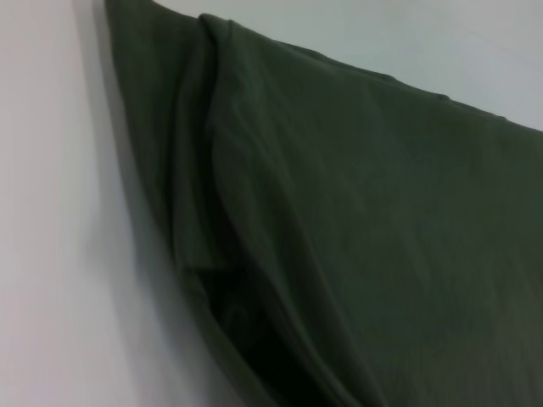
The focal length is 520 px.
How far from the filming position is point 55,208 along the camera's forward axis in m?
0.184

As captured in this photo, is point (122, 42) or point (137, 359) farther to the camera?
point (122, 42)

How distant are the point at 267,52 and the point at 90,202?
14.3 centimetres

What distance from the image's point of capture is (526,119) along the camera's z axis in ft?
1.579

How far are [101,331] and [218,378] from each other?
0.047m

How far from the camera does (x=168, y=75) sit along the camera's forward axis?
24.1 centimetres

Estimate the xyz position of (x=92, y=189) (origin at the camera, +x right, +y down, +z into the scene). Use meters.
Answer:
(-0.065, -0.007, 0.195)

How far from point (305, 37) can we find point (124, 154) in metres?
0.163

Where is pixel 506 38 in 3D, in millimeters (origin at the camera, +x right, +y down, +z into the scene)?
(252, -176, 545)

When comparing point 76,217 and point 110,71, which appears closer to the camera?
point 76,217

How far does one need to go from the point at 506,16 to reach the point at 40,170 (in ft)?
1.838

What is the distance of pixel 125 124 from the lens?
218mm

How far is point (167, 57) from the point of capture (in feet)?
0.807

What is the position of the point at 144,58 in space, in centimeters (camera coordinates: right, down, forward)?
(-5.5, -6.8, 23.7)

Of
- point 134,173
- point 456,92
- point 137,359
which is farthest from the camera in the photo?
point 456,92

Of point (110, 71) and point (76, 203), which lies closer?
point (76, 203)

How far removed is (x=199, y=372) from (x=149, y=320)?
2.6 cm

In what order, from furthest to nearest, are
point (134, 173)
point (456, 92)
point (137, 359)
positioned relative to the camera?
point (456, 92), point (134, 173), point (137, 359)

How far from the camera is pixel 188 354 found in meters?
0.190

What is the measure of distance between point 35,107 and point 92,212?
4.6 cm

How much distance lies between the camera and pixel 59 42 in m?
0.216

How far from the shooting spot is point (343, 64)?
0.337 metres

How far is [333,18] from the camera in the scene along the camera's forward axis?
35.3cm
